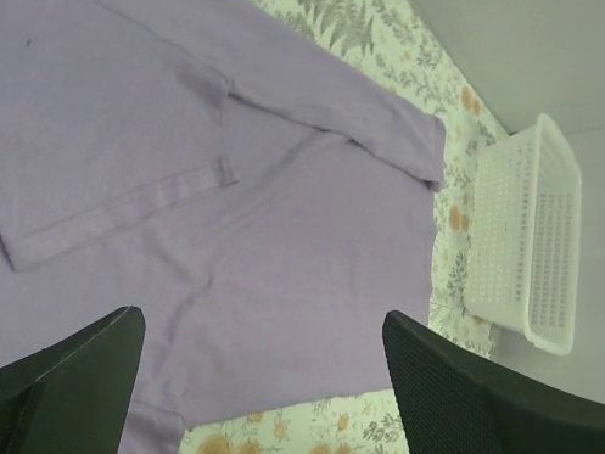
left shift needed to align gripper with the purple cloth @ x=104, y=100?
Yes
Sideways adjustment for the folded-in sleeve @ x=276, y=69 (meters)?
My estimate is 0.012 m to the right.
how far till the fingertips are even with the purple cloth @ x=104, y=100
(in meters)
0.215 m in the pointing direction.
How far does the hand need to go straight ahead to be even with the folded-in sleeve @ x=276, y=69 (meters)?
Close to 0.348 m.
